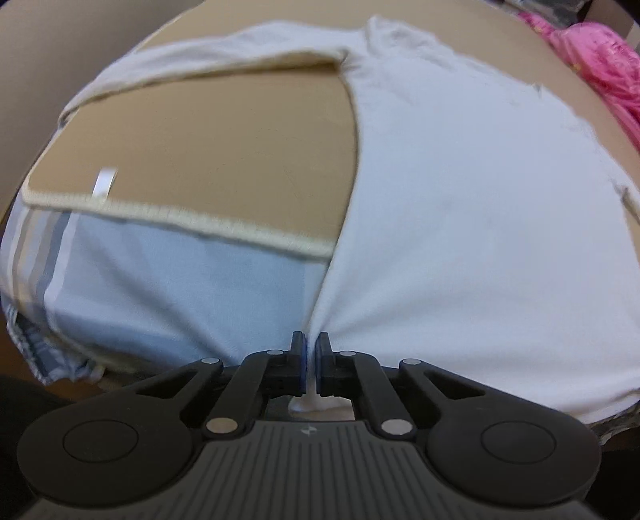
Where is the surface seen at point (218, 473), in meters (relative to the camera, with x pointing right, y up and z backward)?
(-0.018, -0.040, -0.045)

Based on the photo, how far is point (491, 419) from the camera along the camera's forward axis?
2.16 inches

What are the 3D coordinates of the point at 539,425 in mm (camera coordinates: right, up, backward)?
(54, -39, -48)

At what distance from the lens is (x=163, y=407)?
0.201ft

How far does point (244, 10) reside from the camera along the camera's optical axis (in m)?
0.288

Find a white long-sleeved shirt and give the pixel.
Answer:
(472, 208)

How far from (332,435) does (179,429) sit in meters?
0.034

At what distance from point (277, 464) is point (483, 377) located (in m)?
0.148

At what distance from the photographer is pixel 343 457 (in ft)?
0.168

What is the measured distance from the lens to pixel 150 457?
44 mm

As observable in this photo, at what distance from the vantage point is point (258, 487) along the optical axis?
0.139 feet

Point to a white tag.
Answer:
[104,182]

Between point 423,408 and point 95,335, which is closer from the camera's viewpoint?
point 423,408

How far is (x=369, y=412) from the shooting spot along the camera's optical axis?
67 mm

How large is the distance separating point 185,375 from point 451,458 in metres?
0.078

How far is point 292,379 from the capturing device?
9.5 cm

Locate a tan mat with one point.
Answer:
(208, 148)

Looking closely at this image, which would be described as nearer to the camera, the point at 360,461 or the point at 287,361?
the point at 360,461

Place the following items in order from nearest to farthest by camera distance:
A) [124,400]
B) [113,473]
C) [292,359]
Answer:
1. [113,473]
2. [124,400]
3. [292,359]

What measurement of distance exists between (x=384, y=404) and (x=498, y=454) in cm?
3.3
